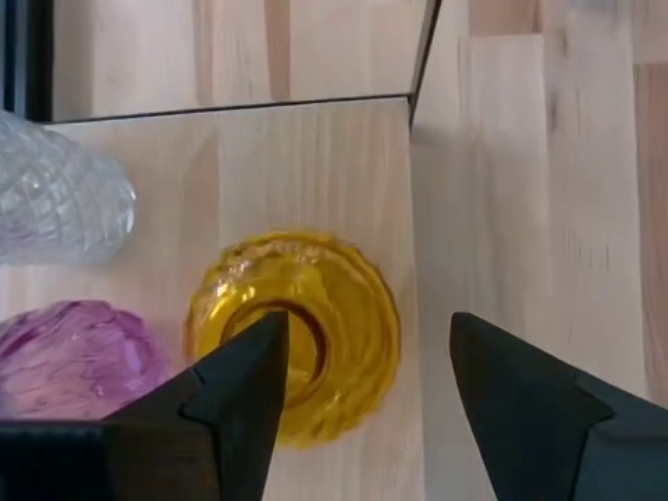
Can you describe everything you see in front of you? I'm looking down at pale wood, with a round amber glass piece with a scalloped rim near my dark gripper fingers. To its left are a purple-pink glass piece and a clear glass one with a cut pattern, both partly out of view. Thin dark edges run across the wood behind them.
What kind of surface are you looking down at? A light wooden surface
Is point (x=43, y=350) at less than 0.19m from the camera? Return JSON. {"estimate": true}
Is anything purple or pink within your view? Yes, on the left side.
